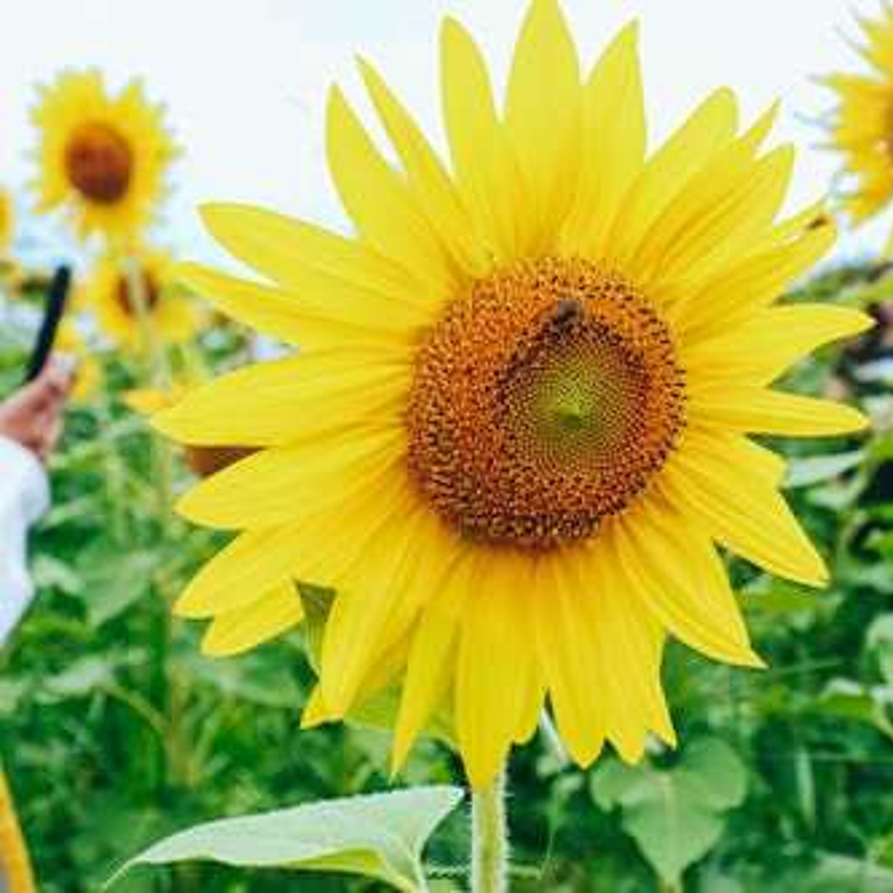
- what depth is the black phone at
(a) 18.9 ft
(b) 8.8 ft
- b
